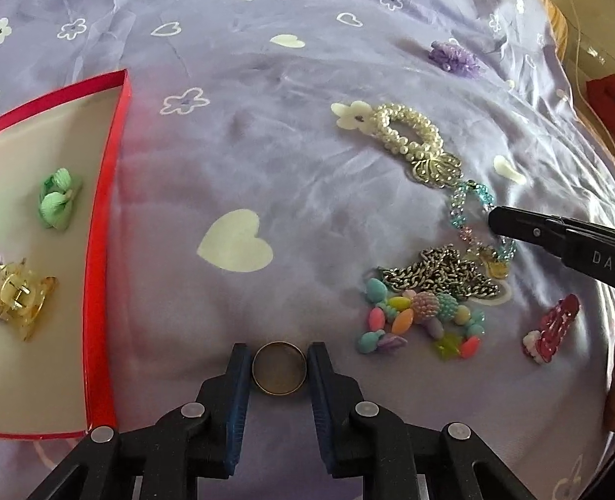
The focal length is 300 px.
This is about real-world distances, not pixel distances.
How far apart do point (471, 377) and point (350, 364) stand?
0.060m

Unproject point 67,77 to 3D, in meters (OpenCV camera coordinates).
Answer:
(-0.257, -0.203, 0.219)

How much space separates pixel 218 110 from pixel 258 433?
218 millimetres

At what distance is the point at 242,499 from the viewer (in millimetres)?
83

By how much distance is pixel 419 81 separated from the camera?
10.35 inches

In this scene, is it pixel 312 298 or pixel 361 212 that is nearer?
pixel 312 298

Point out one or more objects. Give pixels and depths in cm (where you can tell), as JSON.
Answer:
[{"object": "silver chain", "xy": [443, 273]}, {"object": "gold ring", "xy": [278, 368]}, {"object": "lilac bedspread", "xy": [275, 184], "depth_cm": 17.6}, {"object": "pastel bead bracelet", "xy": [425, 304]}]

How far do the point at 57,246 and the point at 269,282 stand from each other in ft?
0.440

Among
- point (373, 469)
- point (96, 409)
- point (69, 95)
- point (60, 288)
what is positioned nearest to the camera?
point (373, 469)

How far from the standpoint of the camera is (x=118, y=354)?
0.113 m

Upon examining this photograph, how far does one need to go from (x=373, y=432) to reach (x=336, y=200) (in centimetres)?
12.9

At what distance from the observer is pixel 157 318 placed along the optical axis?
0.123 metres

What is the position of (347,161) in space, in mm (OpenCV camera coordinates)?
(27, -58, 193)

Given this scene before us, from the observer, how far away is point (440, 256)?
160 millimetres

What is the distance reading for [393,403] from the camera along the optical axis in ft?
0.366

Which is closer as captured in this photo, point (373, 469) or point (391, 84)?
point (373, 469)

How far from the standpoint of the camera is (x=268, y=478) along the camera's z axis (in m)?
0.090

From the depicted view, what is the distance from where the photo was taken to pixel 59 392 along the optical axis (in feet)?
0.326
